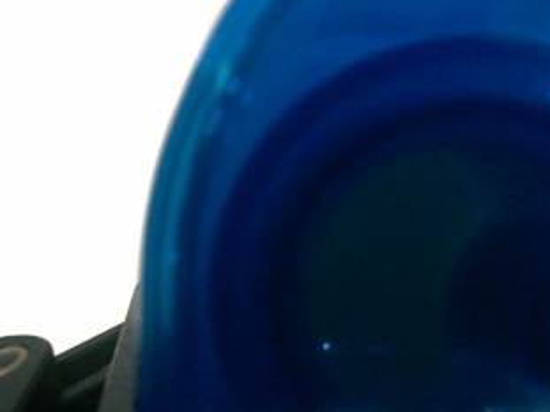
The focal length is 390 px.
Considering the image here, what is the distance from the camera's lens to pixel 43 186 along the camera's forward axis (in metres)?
0.24

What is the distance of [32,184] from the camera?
0.25 m

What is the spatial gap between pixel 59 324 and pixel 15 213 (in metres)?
0.07

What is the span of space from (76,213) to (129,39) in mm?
116

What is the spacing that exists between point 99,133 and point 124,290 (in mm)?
100

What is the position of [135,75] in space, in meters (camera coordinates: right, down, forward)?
(-0.089, -0.084, 0.249)

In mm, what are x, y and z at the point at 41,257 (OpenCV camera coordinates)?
(-143, 32, 241)

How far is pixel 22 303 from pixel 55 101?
0.419 ft

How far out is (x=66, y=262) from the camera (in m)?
0.24

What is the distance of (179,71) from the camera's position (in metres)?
0.25

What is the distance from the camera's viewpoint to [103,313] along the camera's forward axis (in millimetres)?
234

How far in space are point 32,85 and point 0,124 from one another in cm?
3.2

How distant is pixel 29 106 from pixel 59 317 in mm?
135

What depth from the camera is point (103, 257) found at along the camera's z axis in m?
0.24

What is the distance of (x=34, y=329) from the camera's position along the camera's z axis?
23.6cm

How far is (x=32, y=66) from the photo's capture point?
25.4 cm

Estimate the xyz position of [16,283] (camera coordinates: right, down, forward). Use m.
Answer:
(-0.158, 0.048, 0.240)

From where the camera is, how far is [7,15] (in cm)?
25.9
